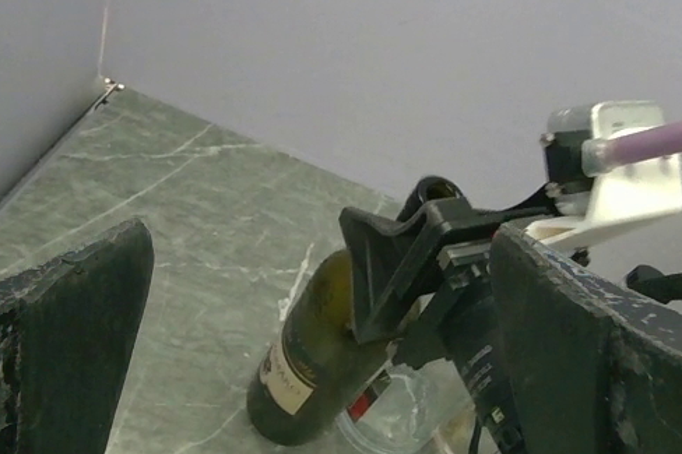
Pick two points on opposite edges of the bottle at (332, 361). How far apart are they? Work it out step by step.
Real size: about 6.9 cm
Edge pixels: (280, 327), (366, 383)
Size in pixels = sqrt((366 - 280)^2 + (383 - 327)^2) = 103 px
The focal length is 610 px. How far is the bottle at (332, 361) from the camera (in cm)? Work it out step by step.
Depth = focal length * real size / size in pixels = 610 * 6.9 / 103 = 40.9 cm
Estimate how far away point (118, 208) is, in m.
0.600
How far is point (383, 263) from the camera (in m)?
0.303
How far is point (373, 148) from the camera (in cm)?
71.7
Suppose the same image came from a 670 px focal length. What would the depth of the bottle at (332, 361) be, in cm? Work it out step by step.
Depth = focal length * real size / size in pixels = 670 * 6.9 / 103 = 44.9 cm
